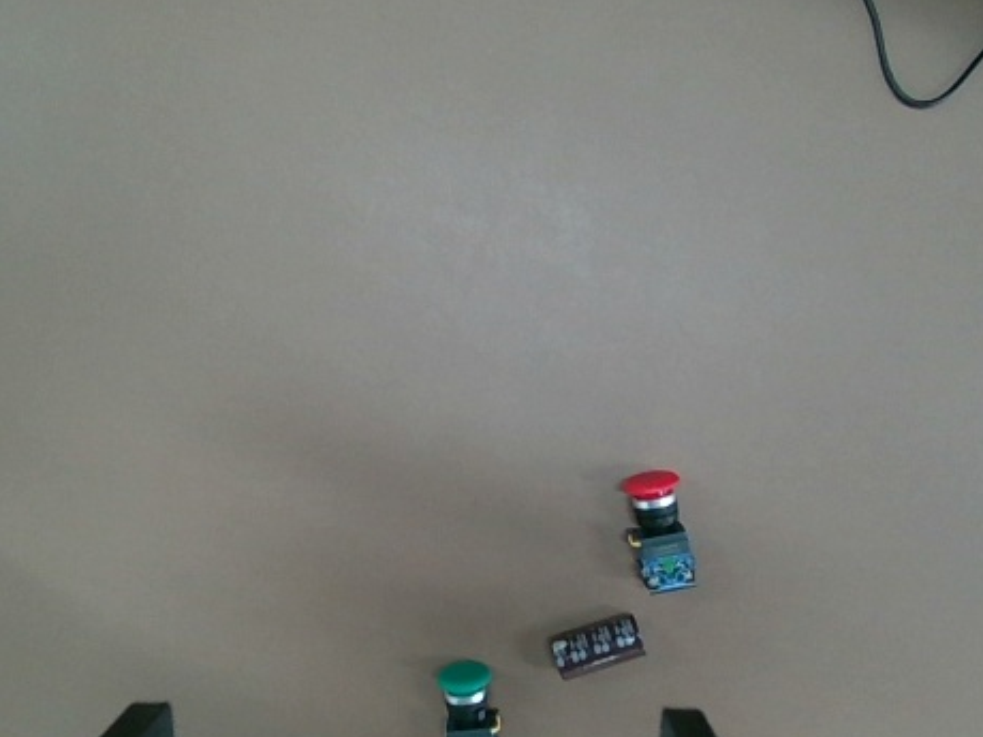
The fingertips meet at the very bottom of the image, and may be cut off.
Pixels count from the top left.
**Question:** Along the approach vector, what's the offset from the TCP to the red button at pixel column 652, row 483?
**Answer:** Estimated 39.1cm.

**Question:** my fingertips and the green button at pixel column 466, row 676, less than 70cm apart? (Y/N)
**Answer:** Y

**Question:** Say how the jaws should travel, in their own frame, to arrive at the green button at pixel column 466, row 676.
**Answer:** Go 0.5cm to the right, 16.1cm down and 40.0cm forward.

